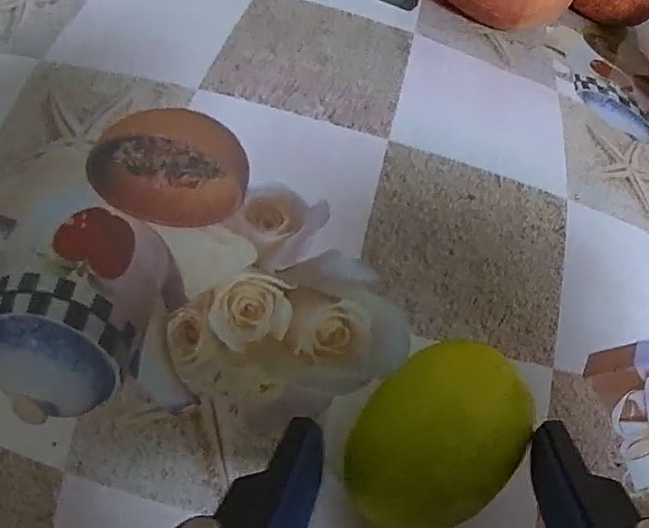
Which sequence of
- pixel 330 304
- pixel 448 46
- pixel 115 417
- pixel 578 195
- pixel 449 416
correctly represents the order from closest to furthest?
pixel 449 416
pixel 115 417
pixel 330 304
pixel 578 195
pixel 448 46

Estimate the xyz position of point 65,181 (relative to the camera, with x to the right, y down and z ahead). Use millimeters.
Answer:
(-82, -26, 148)

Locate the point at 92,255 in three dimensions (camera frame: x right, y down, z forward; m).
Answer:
(-0.068, -0.003, 0.141)

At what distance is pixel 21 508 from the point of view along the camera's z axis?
0.111 metres

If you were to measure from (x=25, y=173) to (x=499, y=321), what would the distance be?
15.8cm

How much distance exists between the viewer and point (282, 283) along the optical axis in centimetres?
14.7

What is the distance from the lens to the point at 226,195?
6.06 inches

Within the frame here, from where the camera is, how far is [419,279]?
15.4 centimetres

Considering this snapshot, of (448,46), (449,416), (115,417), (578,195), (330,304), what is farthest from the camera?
(448,46)

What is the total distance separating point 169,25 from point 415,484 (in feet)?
0.575

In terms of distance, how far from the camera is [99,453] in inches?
4.78

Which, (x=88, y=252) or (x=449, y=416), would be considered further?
(x=88, y=252)

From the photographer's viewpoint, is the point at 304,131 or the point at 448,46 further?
the point at 448,46

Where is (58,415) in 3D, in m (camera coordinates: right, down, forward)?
(-0.073, 0.038, 0.123)

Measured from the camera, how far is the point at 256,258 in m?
0.148

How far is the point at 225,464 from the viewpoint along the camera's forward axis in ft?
0.413

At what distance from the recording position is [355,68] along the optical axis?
0.593ft

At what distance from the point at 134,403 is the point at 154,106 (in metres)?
0.094

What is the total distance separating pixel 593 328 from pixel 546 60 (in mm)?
131

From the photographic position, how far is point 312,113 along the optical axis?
169 mm

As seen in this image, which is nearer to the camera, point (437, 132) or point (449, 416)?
point (449, 416)

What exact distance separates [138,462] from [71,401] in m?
0.025

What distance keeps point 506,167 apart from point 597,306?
5.8 cm
